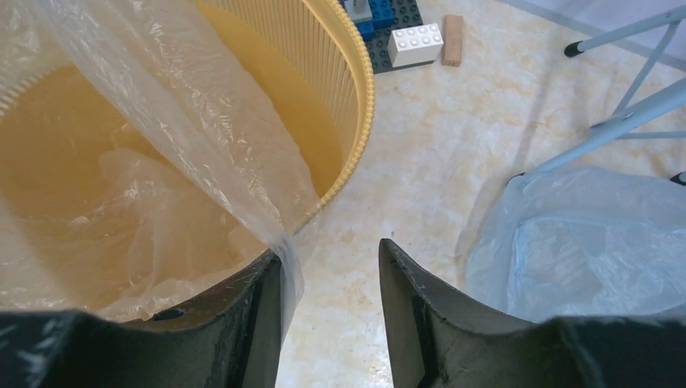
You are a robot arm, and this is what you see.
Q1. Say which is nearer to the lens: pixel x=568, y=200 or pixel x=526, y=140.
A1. pixel x=568, y=200

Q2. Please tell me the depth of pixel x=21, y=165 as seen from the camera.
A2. ~22.1cm

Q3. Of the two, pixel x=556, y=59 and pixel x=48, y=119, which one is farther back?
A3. pixel x=556, y=59

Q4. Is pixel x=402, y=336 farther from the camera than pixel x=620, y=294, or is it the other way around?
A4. pixel x=620, y=294

